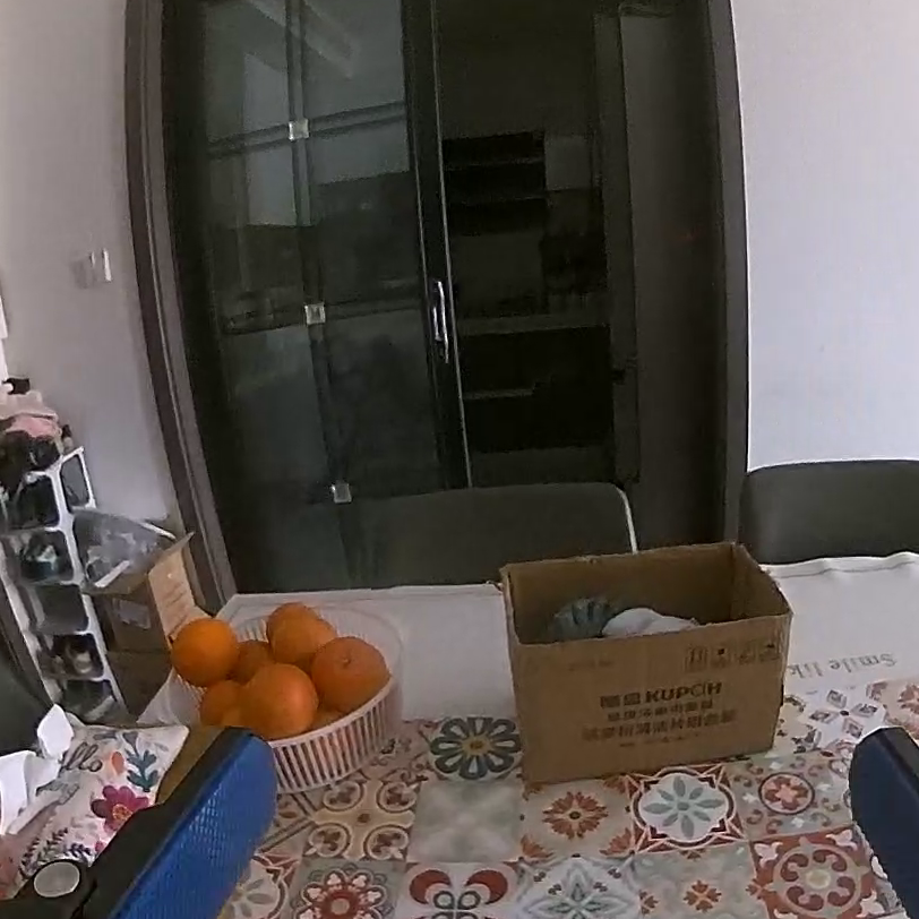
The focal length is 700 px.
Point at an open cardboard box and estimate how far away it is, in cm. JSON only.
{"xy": [647, 672], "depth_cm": 55.0}
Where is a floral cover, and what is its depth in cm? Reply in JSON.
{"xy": [85, 786], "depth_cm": 38.3}
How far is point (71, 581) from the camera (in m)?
1.61
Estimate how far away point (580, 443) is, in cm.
202.2
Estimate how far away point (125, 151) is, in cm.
137.0
